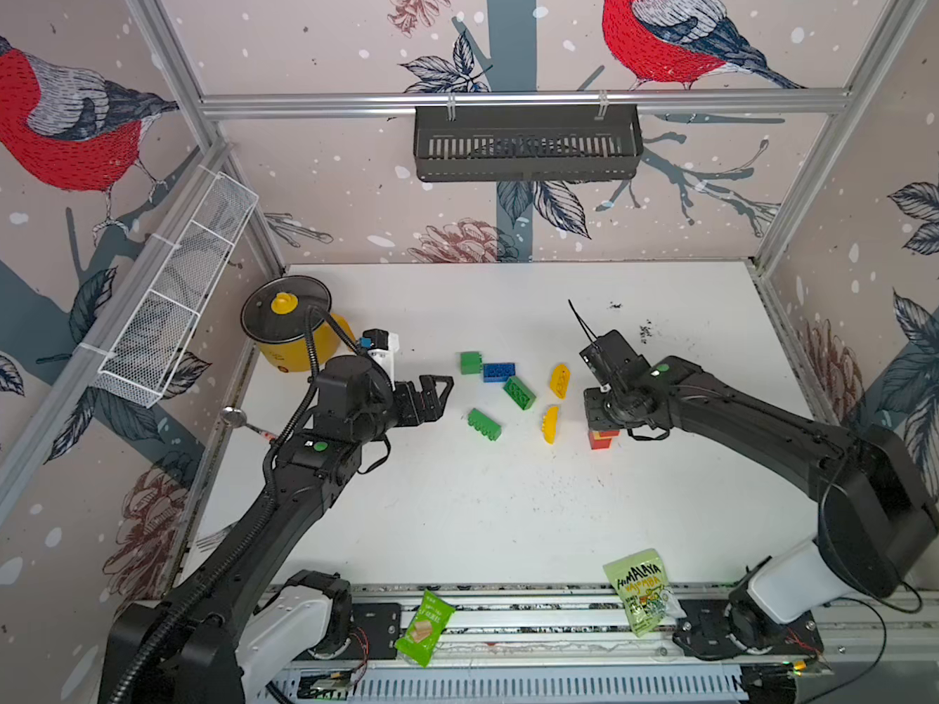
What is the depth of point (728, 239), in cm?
121.9
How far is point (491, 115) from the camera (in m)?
0.944
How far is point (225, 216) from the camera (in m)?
1.082
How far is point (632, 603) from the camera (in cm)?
76.3
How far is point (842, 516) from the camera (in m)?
0.441
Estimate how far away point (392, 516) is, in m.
0.861
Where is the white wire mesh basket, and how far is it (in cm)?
(224, 211), 108.1 cm
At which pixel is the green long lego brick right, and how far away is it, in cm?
(520, 394), 97.9 cm
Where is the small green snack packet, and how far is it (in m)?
(426, 624), 0.744 m
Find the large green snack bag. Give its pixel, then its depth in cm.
(639, 578), 78.5 cm
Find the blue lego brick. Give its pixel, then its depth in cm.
(493, 372), 101.5 cm
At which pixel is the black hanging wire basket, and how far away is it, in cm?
(601, 141), 95.4 cm
